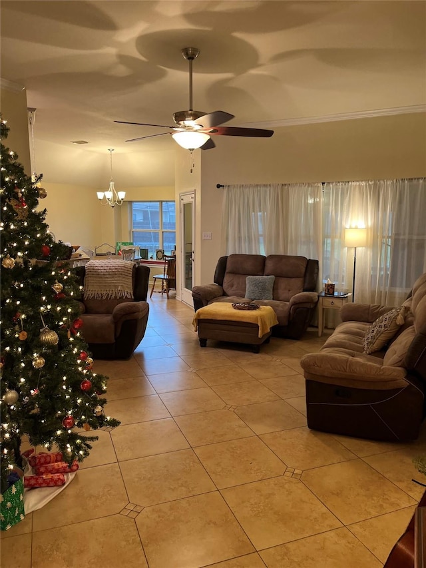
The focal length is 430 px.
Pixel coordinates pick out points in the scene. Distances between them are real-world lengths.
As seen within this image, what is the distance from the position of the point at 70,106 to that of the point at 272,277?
344 centimetres

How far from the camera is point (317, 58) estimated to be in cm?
372

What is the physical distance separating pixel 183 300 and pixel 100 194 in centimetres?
280

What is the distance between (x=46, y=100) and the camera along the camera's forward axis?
5.14 m

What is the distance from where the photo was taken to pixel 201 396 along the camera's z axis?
378cm

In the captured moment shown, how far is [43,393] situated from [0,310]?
0.52 metres

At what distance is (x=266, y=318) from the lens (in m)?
4.98

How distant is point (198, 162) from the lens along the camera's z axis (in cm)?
671

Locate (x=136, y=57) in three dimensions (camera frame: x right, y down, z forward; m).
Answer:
(-0.67, -1.98, 3.74)

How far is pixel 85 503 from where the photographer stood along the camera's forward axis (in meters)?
2.37

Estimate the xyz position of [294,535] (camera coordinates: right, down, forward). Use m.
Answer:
(0.41, 1.25, 2.13)

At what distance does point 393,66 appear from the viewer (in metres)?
3.95

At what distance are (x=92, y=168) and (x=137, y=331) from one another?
5.84 m

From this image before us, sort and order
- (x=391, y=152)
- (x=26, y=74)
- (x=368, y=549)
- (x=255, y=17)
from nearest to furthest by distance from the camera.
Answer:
1. (x=368, y=549)
2. (x=255, y=17)
3. (x=26, y=74)
4. (x=391, y=152)

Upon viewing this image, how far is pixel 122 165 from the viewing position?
9.38m

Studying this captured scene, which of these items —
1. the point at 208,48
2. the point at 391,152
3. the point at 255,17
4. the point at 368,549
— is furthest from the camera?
the point at 391,152

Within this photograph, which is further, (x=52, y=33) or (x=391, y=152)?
(x=391, y=152)

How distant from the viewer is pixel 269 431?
10.4 feet

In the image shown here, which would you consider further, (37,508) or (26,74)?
(26,74)

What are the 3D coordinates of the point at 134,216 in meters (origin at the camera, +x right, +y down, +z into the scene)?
(-1.91, -1.66, 10.45)

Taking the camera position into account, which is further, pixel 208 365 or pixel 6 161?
pixel 208 365

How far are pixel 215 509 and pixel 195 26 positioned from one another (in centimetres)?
323

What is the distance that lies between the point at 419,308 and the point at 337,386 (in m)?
0.84
